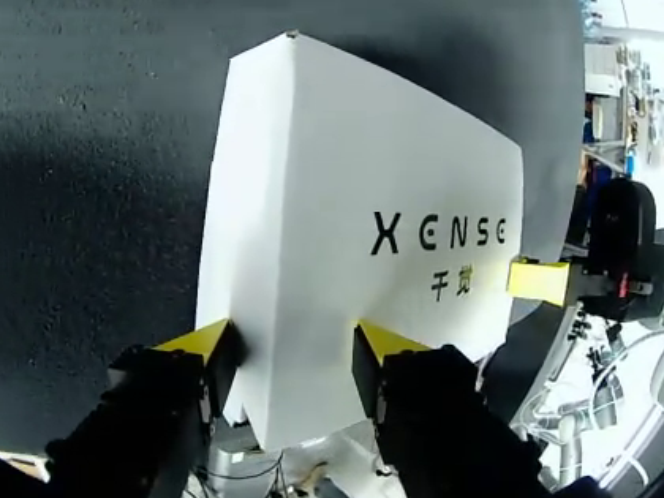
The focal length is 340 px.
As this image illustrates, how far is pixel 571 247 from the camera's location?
162.5 cm

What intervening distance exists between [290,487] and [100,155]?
226.7 cm

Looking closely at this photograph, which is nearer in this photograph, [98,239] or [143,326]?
[98,239]

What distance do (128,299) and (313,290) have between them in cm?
7.8

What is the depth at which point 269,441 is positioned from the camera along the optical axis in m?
0.106

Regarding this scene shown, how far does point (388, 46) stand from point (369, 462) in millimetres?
2820

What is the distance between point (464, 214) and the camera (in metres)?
0.160

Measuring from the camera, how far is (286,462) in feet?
5.260

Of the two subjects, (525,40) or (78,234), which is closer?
(78,234)

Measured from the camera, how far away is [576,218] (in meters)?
2.933

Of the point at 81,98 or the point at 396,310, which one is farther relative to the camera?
the point at 396,310

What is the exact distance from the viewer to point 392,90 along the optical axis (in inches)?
4.54

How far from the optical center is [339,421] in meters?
0.126

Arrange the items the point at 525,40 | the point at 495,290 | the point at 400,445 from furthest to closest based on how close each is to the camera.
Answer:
the point at 525,40, the point at 495,290, the point at 400,445

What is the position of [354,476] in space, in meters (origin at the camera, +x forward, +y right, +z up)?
(2.255, 0.240, -1.861)

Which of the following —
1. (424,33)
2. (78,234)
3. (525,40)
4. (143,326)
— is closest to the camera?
(78,234)

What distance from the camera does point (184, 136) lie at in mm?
112

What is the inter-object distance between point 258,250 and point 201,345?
0.034 m

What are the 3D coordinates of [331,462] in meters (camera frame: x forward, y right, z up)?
(1.899, 0.037, -1.429)

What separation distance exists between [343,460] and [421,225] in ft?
7.849

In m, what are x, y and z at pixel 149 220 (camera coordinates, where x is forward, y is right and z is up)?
(0.115, -0.070, 0.010)

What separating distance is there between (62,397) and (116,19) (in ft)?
0.550

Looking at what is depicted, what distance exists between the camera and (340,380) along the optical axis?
122 millimetres
